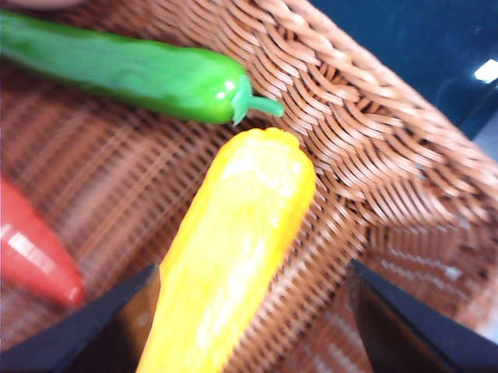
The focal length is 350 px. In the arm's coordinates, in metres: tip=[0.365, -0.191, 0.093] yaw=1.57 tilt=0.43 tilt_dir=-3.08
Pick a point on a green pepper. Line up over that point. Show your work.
Green pepper: at (198, 85)
Spot straight below the gripper: (258, 266)
Error right in the picture: about -0.024 m
Error up in the picture: about 0.075 m
Picture right, in the arm's axes = (cos(yaw), sin(yaw)) = (cos(1.57), sin(1.57)) = (0.001, 1.000)
Picture up, in the arm's axes = (-sin(yaw), cos(yaw)) = (-1.000, 0.001)
Move = error right * picture right + error up * picture up = -0.024 * (0.001, 1.000) + 0.075 * (-1.000, 0.001) = (-0.075, -0.024) m
New position = tip + move = (0.365, -0.191) + (-0.075, -0.024) = (0.290, -0.215) m
Distance to move = sqrt((-0.075)^2 + (-0.024)^2) = 0.079 m
Already lined up (within 0.02 m)? 0.079 >= 0.02, so no
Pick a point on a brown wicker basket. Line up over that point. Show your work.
Brown wicker basket: at (111, 171)
Spot straight below the gripper: (258, 266)
Error right in the picture: about -0.076 m
Error up in the picture: about 0.043 m
Picture right, in the arm's axes = (cos(yaw), sin(yaw)) = (cos(1.57), sin(1.57)) = (0.001, 1.000)
Picture up, in the arm's axes = (-sin(yaw), cos(yaw)) = (-1.000, 0.001)
Move = error right * picture right + error up * picture up = -0.076 * (0.001, 1.000) + 0.043 * (-1.000, 0.001) = (-0.043, -0.076) m
New position = tip + move = (0.365, -0.191) + (-0.043, -0.076) = (0.322, -0.267) m
Distance to move = sqrt((-0.043)^2 + (-0.076)^2) = 0.087 m
Already lined up (within 0.02 m)? 0.087 >= 0.02, so no
